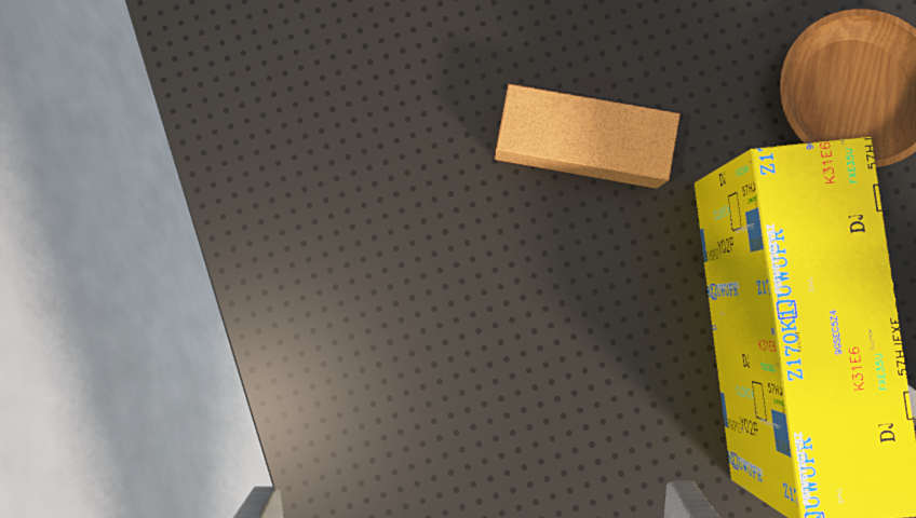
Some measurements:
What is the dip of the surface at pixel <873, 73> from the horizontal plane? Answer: About 0 degrees
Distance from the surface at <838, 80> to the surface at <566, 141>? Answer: About 181 mm
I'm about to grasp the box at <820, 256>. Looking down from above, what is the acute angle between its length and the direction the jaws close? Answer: About 85 degrees
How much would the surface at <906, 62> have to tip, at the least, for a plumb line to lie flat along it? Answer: About 55 degrees
